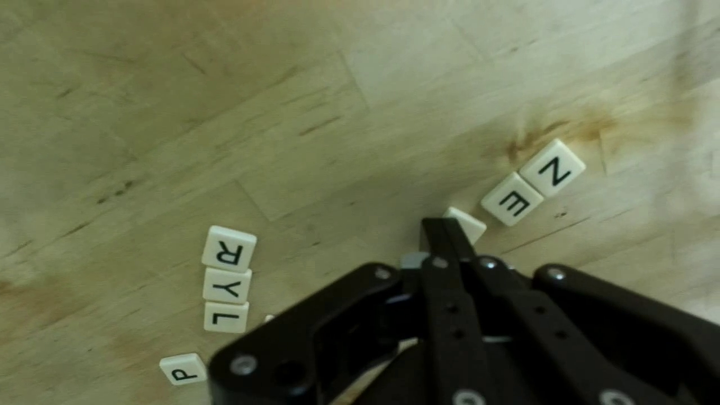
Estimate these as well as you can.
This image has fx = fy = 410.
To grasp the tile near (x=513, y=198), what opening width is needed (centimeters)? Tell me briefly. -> Maybe 1.9 centimetres.
